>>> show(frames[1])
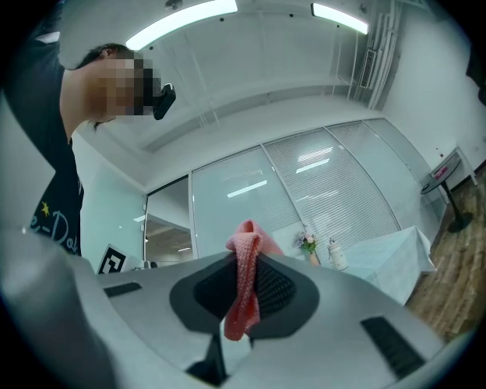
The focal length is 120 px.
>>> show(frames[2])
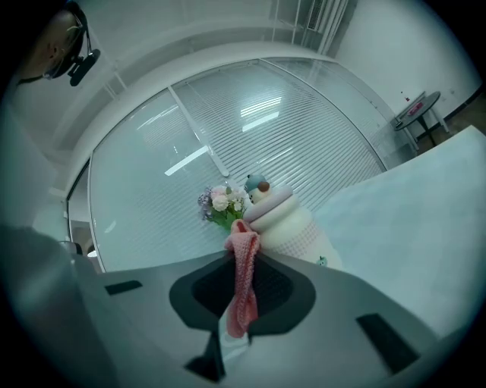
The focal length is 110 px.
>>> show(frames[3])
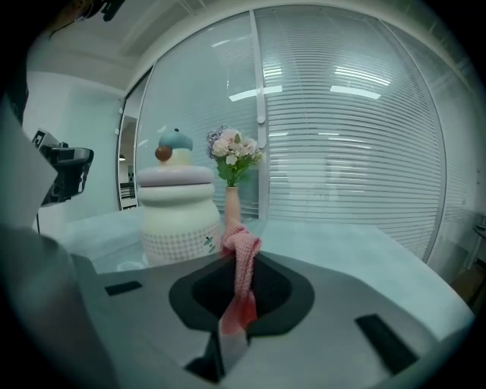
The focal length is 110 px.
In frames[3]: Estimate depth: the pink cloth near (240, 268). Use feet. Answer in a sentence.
The pink cloth near (240, 268) sits about 0.3 ft away.
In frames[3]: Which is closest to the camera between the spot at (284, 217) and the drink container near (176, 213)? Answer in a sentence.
The drink container near (176, 213) is nearer the lens.
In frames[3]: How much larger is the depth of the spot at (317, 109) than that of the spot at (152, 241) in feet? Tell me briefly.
Around 0.9 ft, I think.
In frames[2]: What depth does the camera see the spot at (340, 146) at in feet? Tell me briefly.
Somewhere near 2.0 ft.
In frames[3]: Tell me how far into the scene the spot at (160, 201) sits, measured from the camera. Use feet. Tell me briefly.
Estimated at 0.2 ft.
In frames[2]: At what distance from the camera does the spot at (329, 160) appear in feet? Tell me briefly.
Estimated at 1.9 ft.
